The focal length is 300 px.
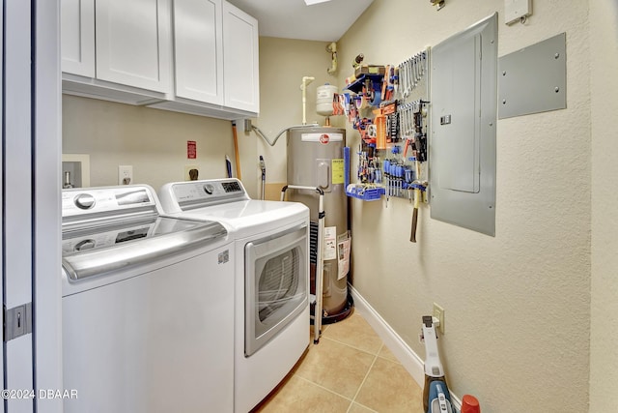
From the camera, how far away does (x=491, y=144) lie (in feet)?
4.00

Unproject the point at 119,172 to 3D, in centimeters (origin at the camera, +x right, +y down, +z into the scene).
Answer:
(-113, -20, 178)

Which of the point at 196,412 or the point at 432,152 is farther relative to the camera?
the point at 432,152

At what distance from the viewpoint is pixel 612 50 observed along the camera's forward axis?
81 cm

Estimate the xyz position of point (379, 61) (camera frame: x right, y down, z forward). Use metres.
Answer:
(0.50, -1.03, 2.12)

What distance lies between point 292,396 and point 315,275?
2.92ft

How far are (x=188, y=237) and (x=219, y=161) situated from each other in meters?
1.36

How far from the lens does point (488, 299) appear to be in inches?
50.0

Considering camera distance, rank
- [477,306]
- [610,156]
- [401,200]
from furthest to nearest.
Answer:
[401,200] > [477,306] > [610,156]

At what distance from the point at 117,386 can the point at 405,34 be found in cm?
216

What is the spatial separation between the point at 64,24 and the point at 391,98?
5.52ft

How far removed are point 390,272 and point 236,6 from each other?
2.17 metres

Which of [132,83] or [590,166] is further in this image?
[132,83]

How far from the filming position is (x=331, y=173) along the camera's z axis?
244 centimetres

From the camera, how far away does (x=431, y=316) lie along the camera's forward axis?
1.56 meters

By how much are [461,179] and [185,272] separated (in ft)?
4.08

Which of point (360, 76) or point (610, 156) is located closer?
point (610, 156)

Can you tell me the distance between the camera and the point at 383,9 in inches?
80.7

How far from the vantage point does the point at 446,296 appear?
4.99 feet

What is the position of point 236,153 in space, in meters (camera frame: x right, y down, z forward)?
(-0.60, -0.44, 2.48)

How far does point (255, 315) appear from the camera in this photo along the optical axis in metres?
1.45

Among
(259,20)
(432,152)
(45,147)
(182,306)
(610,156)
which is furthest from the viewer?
(259,20)

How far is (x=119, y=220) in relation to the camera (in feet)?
4.83
